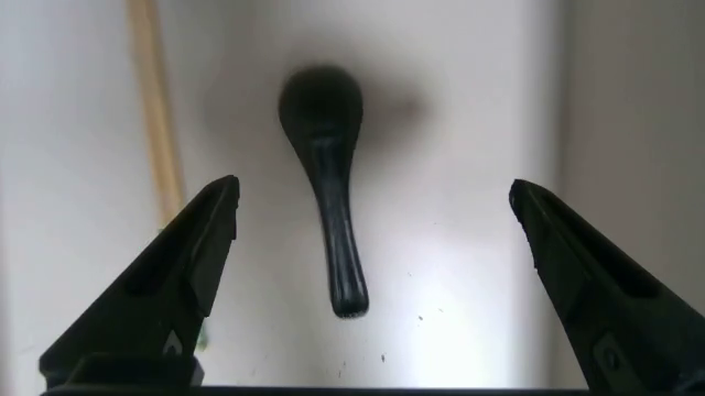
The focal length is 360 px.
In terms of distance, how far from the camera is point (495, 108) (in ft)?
0.72

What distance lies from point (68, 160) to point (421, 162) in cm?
20.3

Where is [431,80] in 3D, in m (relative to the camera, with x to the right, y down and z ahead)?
(0.049, -0.070, 0.214)

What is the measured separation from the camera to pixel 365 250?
8.87 inches

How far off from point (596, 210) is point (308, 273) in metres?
0.17

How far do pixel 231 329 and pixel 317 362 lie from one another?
0.06 metres

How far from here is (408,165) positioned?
0.22m

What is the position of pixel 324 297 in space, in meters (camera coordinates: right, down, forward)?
(-0.015, 0.063, 0.223)

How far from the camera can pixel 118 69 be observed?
197mm

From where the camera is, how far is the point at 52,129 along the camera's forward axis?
19.6 centimetres

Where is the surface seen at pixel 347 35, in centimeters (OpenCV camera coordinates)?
(-0.1, -9.2, 20.5)

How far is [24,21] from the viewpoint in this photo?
187 mm

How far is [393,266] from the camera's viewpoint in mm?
227

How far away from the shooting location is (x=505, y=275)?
0.765 ft

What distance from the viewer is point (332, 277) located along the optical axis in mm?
214

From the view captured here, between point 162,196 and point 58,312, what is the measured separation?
0.298 feet

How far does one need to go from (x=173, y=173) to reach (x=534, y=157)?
8.62 inches

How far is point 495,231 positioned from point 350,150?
0.11 metres
